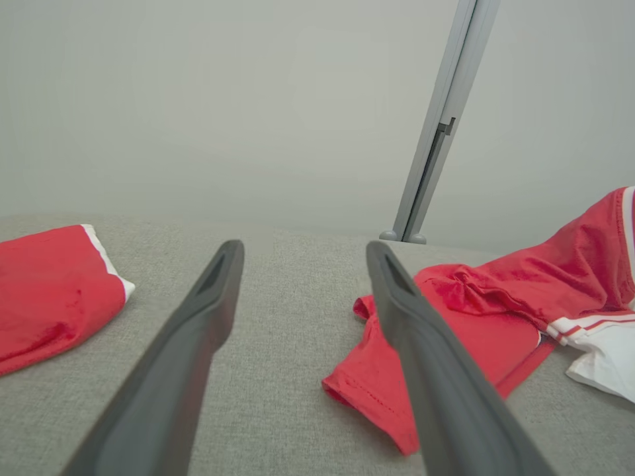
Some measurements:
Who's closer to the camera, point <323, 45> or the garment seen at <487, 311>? The garment seen at <487, 311>.
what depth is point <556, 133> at 65.1 centimetres.
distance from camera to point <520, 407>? 22.7 centimetres.
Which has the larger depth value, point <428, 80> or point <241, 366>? Point <428, 80>.
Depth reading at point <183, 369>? 6.4 centimetres.
